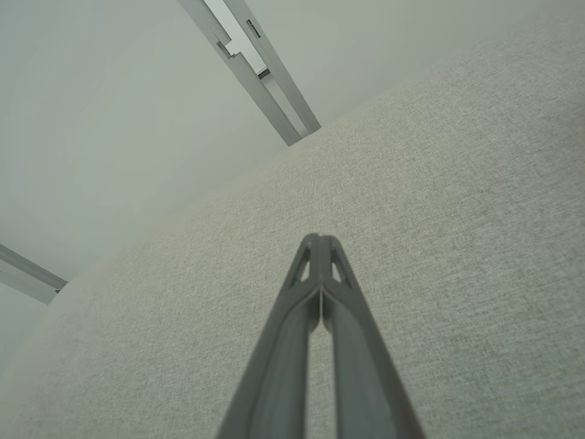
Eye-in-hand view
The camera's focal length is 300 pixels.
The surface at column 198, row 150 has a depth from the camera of 72.6 centimetres.
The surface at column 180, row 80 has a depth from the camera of 62.0 centimetres.
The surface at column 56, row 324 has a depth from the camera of 51.7 centimetres.
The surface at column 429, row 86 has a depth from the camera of 30.8 centimetres.
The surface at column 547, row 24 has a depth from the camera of 26.8 centimetres.
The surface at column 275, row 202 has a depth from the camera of 32.2 centimetres.
